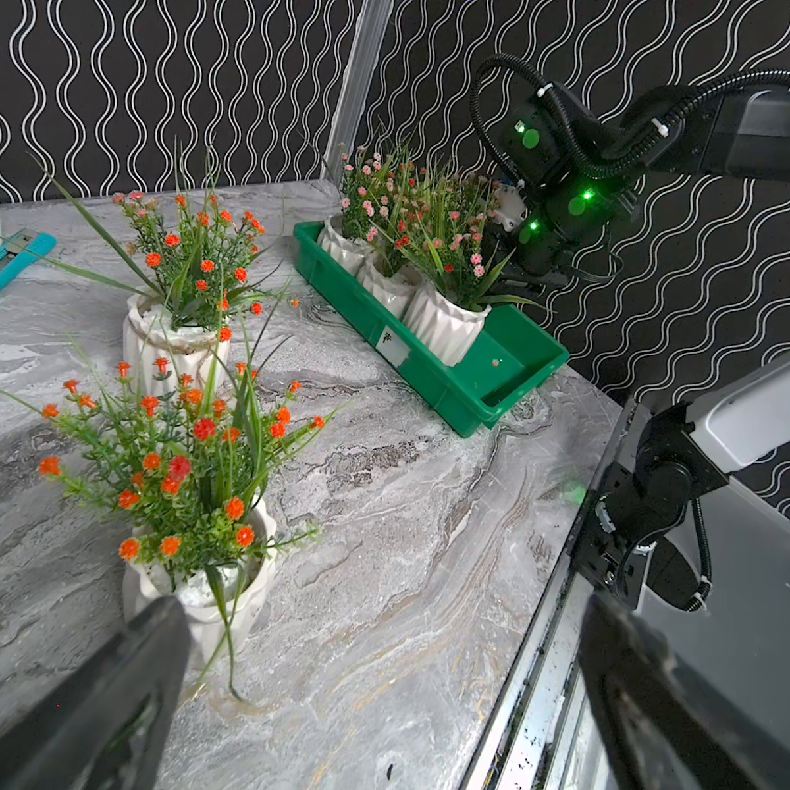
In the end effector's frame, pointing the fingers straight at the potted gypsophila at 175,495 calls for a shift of 0.099 metres to the left and 0.053 metres down.
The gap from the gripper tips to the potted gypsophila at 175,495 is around 0.149 metres.
